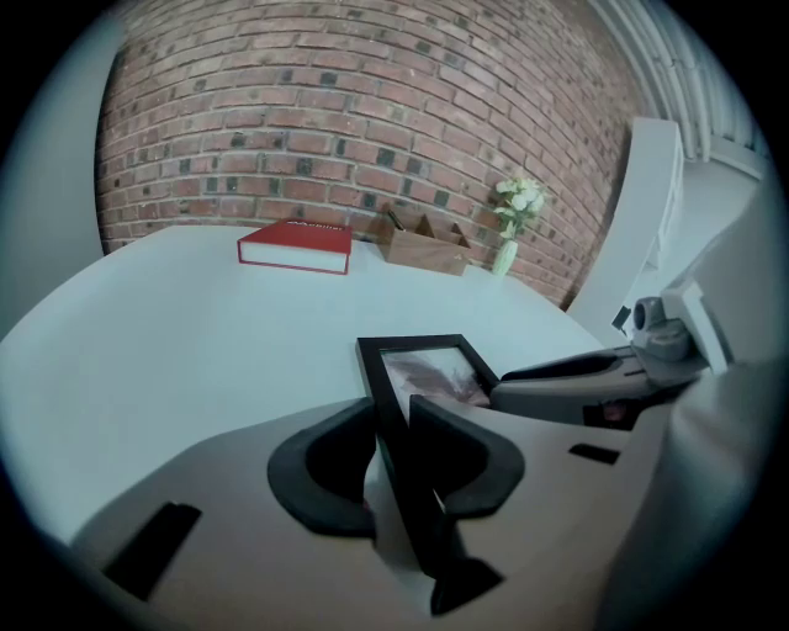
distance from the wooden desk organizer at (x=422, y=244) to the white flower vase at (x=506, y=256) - 0.35 meters.
